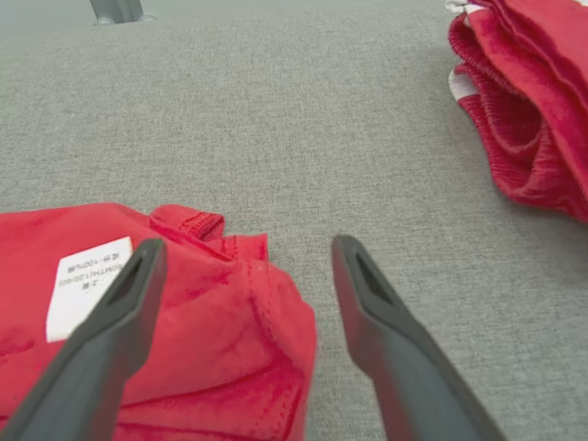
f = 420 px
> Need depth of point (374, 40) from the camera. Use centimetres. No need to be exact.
Around 29 centimetres
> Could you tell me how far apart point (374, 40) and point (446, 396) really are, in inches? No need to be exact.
Around 11 inches
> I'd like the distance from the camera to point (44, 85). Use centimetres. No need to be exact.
Around 26 centimetres
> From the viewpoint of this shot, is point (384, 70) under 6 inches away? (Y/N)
N
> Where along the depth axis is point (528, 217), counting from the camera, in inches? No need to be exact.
Around 8 inches
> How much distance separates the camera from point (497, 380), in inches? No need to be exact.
Around 6 inches
